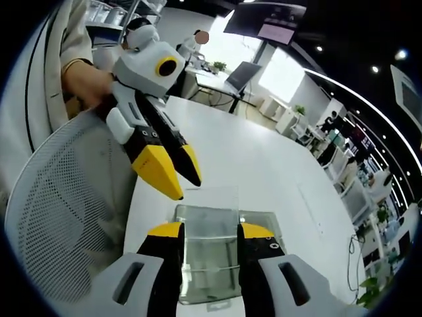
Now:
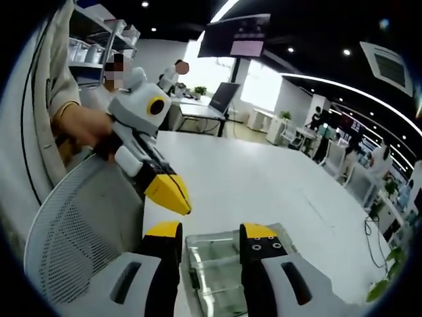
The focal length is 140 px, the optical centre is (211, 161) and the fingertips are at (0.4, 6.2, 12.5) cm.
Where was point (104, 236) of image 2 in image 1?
[95, 195]
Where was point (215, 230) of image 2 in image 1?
[206, 204]
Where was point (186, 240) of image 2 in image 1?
[177, 208]
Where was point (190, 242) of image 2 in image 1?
[179, 212]
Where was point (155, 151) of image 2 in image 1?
[165, 116]
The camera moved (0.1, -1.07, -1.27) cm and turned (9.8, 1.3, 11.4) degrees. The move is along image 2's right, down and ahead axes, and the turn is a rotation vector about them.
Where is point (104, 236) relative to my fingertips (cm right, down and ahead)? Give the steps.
Same point in image 1: (95, 195)
Lens distortion: too large to triangulate
Depth by eye ≈ 15.6 cm
Right of the camera ≈ -17.9 cm
Down from the camera ≈ 12.6 cm
Offset = (right, down, depth) − fingertips = (-17.9, 12.6, 15.6) − (0.4, 6.2, 12.5) = (-18.3, 6.4, 3.1) cm
Between the fingers? no
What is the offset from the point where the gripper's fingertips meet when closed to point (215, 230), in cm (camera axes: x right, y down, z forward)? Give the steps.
Same point in image 1: (206, 204)
Lens distortion: small
With the camera's turn undone = (206, 204) rotated by (-9.8, -1.3, -11.4) degrees = (214, 232)
Shift in y = 232 − 230 = 2 px, too small to triangulate
Depth by eye ≈ 28.2 cm
Right of the camera ≈ 0.8 cm
Down from the camera ≈ 15.4 cm
Offset = (right, down, depth) − fingertips = (0.8, 15.4, 28.2) − (0.4, 6.2, 12.5) = (0.4, 9.2, 15.7) cm
Between the fingers? no
